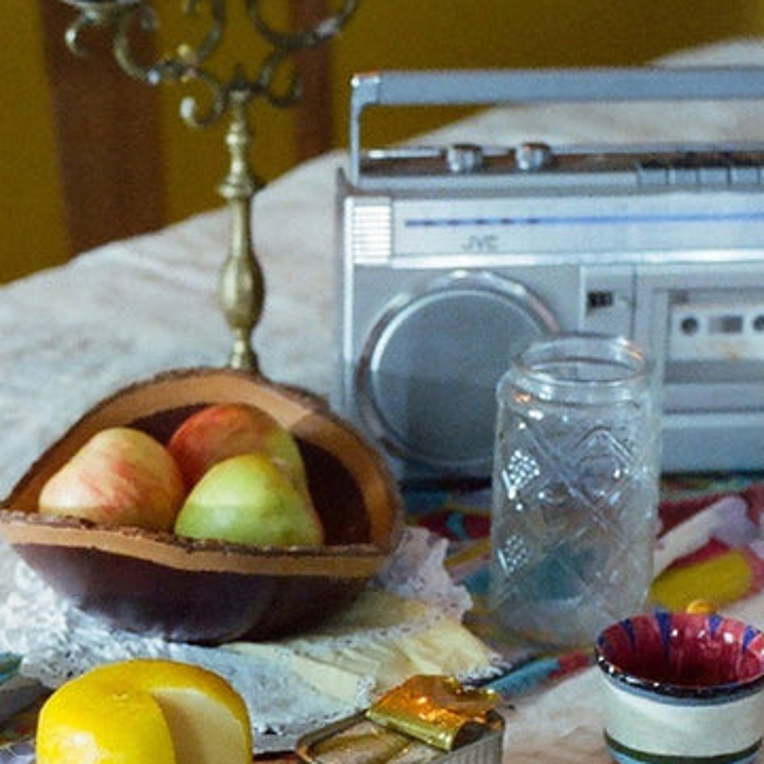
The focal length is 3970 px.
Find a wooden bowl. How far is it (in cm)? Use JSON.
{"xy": [213, 569], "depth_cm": 179.2}
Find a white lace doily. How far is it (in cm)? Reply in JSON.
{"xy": [289, 661], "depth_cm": 183.1}
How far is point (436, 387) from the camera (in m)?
2.04
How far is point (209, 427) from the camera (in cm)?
192.6
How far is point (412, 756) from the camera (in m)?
1.70
